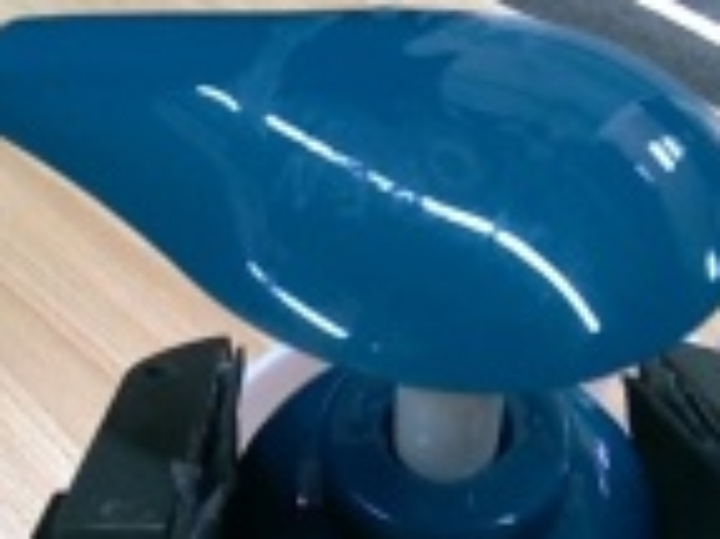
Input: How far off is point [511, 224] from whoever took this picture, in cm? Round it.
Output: 6 centimeters
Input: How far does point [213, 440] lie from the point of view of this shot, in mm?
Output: 87 millimeters
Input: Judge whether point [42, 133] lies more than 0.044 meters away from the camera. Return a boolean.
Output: true
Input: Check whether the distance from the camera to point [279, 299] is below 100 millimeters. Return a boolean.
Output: true
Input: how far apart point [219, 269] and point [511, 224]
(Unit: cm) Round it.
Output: 2 centimeters
